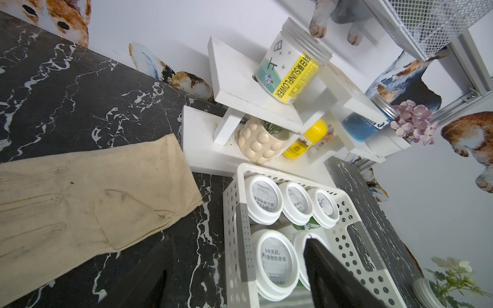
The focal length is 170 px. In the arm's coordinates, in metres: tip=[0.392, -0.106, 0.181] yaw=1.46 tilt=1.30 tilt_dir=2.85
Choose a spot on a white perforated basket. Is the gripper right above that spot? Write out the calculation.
White perforated basket: at (242, 294)
Where the gripper would land: (167, 291)
Error right in the picture ≈ 0.072 m
Error up in the picture ≈ -0.004 m
Picture right, in the arm's axes = (cos(yaw), sin(yaw)) = (cos(1.46), sin(1.46)) = (0.111, 0.994)
Picture up, in the arm's axes = (-sin(yaw), cos(yaw)) = (-0.994, 0.111)
Move = error right · picture right + error up · picture up = 0.072 · (0.111, 0.994) + (-0.004) · (-0.994, 0.111) = (0.012, 0.071) m
Goal = tip + move = (0.392, -0.106) + (0.012, 0.071) = (0.404, -0.035) m
Length of the move = √(0.012² + 0.071²) = 0.072 m
Lined up (within 0.02 m)? 0.072 ≥ 0.02, so no
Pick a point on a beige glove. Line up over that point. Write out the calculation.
Beige glove: at (83, 203)
Where the gripper would land: (167, 291)
Error right in the picture ≈ -0.114 m
Error up in the picture ≈ 0.066 m
Picture right, in the arm's axes = (cos(yaw), sin(yaw)) = (cos(1.46), sin(1.46)) = (0.111, 0.994)
Picture up, in the arm's axes = (-sin(yaw), cos(yaw)) = (-0.994, 0.111)
Move = error right · picture right + error up · picture up = -0.114 · (0.111, 0.994) + 0.066 · (-0.994, 0.111) = (-0.078, -0.106) m
Goal = tip + move = (0.392, -0.106) + (-0.078, -0.106) = (0.314, -0.212) m
Length of the move = √((-0.078)² + (-0.106)²) = 0.132 m
Lined up before the move (within 0.02 m)? 0.132 ≥ 0.02, so no
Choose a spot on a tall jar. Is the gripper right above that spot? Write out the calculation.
Tall jar: at (293, 60)
Where the gripper would land: (167, 291)
Error right in the picture ≈ 0.054 m
Error up in the picture ≈ 0.218 m
Picture right, in the arm's axes = (cos(yaw), sin(yaw)) = (cos(1.46), sin(1.46)) = (0.111, 0.994)
Picture up, in the arm's axes = (-sin(yaw), cos(yaw)) = (-0.994, 0.111)
Move = error right · picture right + error up · picture up = 0.054 · (0.111, 0.994) + 0.218 · (-0.994, 0.111) = (-0.211, 0.078) m
Goal = tip + move = (0.392, -0.106) + (-0.211, 0.078) = (0.181, -0.028) m
Length of the move = √((-0.211)² + 0.078²) = 0.225 m
Lined up (within 0.02 m)? 0.225 ≥ 0.02, so no
